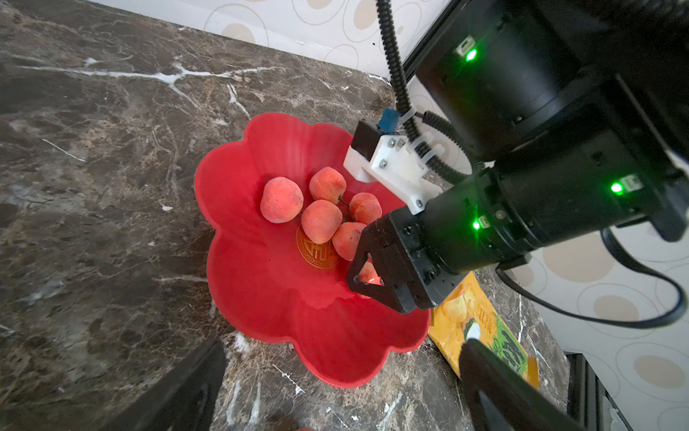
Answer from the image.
- Is the red fruit bowl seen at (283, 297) located at the right of the gripper, in this picture? (yes/no)
- no
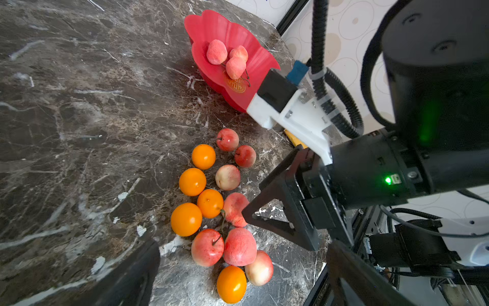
- Is the red scalloped fruit bowl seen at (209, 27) located at the right of the gripper, in this picture? (yes/no)
- no
